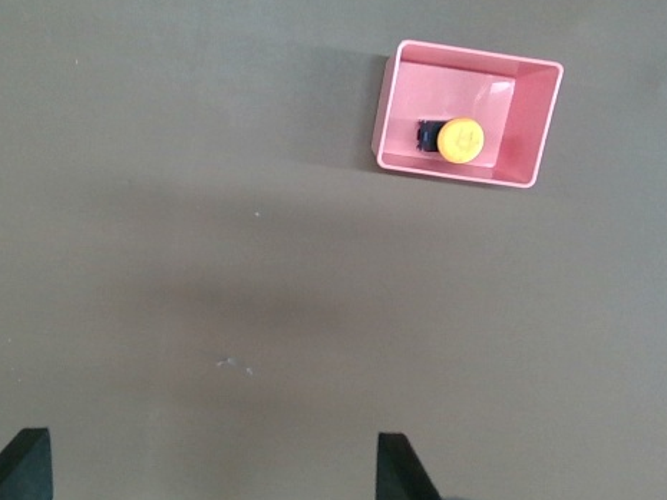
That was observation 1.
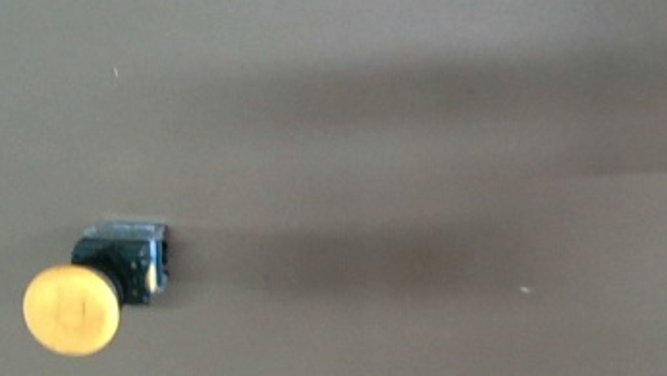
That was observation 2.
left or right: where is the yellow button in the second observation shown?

left

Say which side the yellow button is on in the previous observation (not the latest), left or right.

right

